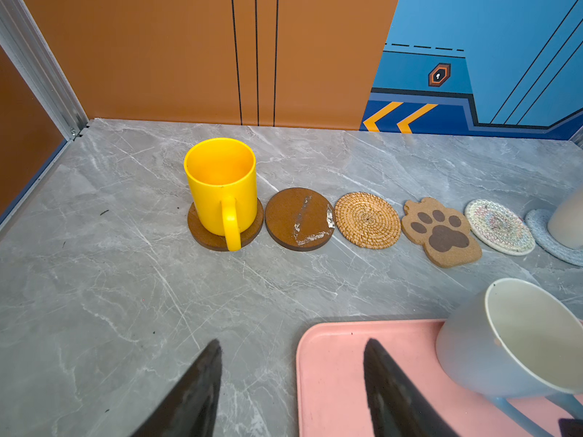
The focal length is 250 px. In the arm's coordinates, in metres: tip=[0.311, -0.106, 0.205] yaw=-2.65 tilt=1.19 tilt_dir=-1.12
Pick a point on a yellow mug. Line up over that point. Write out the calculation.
Yellow mug: pixel (221, 189)
Spot straight below the gripper: (269, 411)
Offset right in the image ~ -0.066 m
Offset up in the image ~ 0.169 m
Image right, in the arm's axes = (cos(yaw), sin(yaw)) = (cos(-2.65), sin(-2.65)) = (-0.882, -0.472)
Image up, in the arm's axes = (-sin(yaw), cos(yaw)) = (0.472, -0.882)
Move = offset right * image right + offset up * image up = -0.066 * (-0.882, -0.472) + 0.169 * (0.472, -0.882) = (0.138, -0.118) m
Target = tip + move = (0.311, -0.106) + (0.138, -0.118) = (0.449, -0.224) m
Length of the move = sqrt(0.138**2 + (-0.118)**2) = 0.182 m
Lined up already (within 0.02 m)? 0.182 >= 0.02, so no
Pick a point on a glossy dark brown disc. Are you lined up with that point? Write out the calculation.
Glossy dark brown disc: pixel (213, 239)
Spot straight below the gripper: (269, 411)
Offset right in the image ~ -0.087 m
Offset up in the image ~ 0.176 m
Image right, in the arm's axes = (cos(yaw), sin(yaw)) = (cos(-2.65), sin(-2.65)) = (-0.882, -0.472)
Image up, in the arm's axes = (-sin(yaw), cos(yaw)) = (0.472, -0.882)
Move = offset right * image right + offset up * image up = -0.087 * (-0.882, -0.472) + 0.176 * (0.472, -0.882) = (0.160, -0.114) m
Target = tip + move = (0.311, -0.106) + (0.160, -0.114) = (0.471, -0.220) m
Length of the move = sqrt(0.160**2 + (-0.114)**2) = 0.196 m
Lined up (within 0.02 m)? 0.196 >= 0.02, so no
